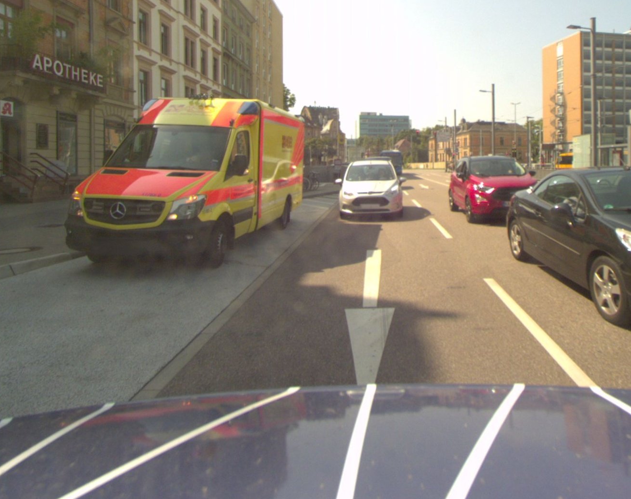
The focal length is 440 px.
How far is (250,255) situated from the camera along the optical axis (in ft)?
27.3

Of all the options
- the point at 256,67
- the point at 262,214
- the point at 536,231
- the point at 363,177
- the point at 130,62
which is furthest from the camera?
the point at 256,67

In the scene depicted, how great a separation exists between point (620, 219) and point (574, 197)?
73 cm

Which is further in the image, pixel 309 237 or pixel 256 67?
pixel 256 67

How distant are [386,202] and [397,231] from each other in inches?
47.4

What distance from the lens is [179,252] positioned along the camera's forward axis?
598 cm

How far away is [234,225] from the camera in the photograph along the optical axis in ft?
23.6

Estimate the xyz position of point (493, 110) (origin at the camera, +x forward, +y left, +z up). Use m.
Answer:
(38.66, -17.35, 13.14)

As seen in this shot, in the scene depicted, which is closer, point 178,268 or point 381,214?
point 178,268

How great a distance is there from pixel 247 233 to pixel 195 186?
5.63 ft

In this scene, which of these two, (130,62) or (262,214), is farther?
(130,62)

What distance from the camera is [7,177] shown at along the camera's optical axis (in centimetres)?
1649

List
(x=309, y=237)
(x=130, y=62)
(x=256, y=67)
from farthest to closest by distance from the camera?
(x=256, y=67) → (x=130, y=62) → (x=309, y=237)

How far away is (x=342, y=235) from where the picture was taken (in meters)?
10.1

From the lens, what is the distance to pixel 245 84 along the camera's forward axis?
1703 inches

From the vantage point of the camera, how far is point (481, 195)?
9.48 m

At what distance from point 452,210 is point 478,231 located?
106 inches

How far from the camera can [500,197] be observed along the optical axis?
912 cm

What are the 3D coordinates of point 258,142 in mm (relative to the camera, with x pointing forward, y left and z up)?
(7775, 964, 1910)

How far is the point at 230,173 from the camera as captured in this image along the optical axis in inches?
264

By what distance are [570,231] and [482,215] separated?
5161mm

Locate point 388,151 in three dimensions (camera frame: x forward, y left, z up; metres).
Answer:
(50.29, -8.93, 11.46)

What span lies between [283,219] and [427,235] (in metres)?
3.34
